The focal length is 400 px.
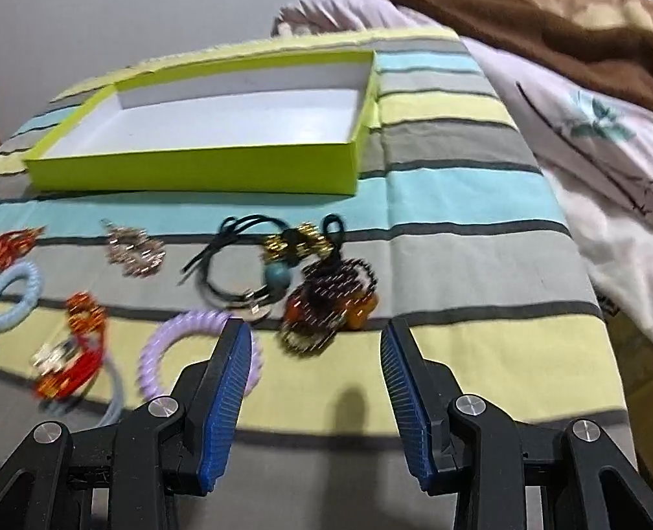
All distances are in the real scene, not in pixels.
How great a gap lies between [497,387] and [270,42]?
1.503 ft

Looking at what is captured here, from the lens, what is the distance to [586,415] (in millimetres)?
120

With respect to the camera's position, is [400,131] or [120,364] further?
[400,131]

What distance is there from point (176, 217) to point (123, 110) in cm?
23.3

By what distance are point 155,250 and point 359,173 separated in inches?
5.03

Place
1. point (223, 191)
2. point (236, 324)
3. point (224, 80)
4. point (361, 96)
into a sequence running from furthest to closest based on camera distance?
point (224, 80) → point (361, 96) → point (223, 191) → point (236, 324)

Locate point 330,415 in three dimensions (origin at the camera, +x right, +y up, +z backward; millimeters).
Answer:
(2, -56, -140)

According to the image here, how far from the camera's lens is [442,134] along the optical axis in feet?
0.802

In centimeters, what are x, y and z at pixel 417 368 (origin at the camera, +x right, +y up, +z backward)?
(2.2, -2.6, -9.4)

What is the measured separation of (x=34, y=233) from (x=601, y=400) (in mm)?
348

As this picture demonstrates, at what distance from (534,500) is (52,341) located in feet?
0.753

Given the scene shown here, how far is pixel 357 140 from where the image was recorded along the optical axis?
8.25 inches

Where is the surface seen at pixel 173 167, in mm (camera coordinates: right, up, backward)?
(-95, 59, -228)

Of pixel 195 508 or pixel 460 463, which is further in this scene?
pixel 195 508

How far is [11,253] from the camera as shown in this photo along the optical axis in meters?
0.221

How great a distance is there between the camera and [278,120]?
0.290m

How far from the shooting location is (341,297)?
15.8 cm

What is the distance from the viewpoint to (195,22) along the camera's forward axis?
1.137 m

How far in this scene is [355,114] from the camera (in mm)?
283

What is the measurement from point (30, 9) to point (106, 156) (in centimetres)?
126.5

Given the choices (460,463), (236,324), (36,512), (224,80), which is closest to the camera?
(36,512)

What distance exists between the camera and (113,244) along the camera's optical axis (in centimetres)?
21.4

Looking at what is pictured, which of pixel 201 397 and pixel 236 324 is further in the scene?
pixel 236 324
